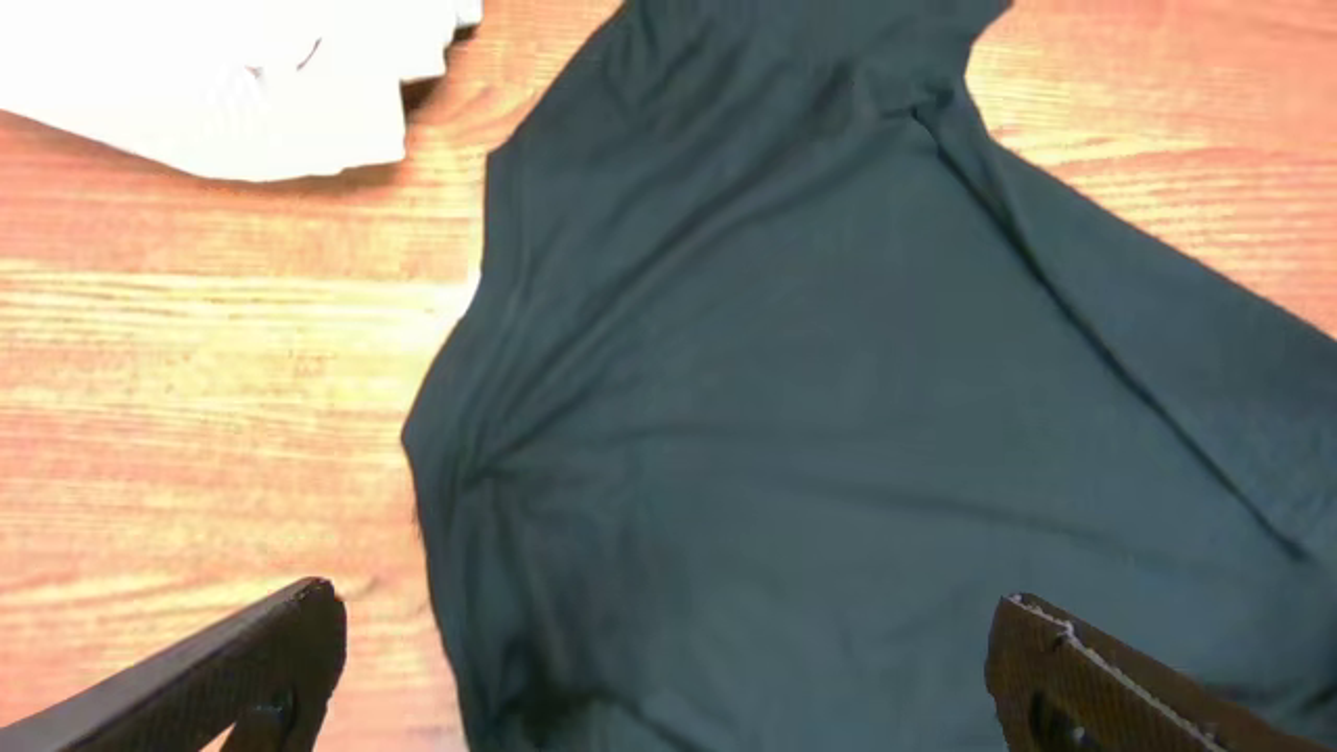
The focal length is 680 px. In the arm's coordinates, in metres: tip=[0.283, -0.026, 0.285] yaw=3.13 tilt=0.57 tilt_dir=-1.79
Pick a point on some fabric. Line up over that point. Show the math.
Fabric: at (838, 377)
Going straight down, the gripper lands at: (599, 489)
Error right in the picture ~ 0.142 m
Error up in the picture ~ 0.068 m
Picture right, in the arm's axes = (cos(yaw), sin(yaw)) = (cos(3.13), sin(3.13)) = (-1.000, 0.012)
Picture up, in the arm's axes = (-sin(yaw), cos(yaw)) = (-0.012, -1.000)
Move = error right * picture right + error up * picture up = 0.142 * (-1.000, 0.012) + 0.068 * (-0.012, -1.000) = (-0.143, -0.066) m
New position = tip + move = (0.283, -0.026) + (-0.143, -0.066) = (0.140, -0.092) m
Distance to move = sqrt((-0.143)**2 + (-0.066)**2) = 0.157 m
Lined up before the move (within 0.02 m)? 0.157 >= 0.02, so no
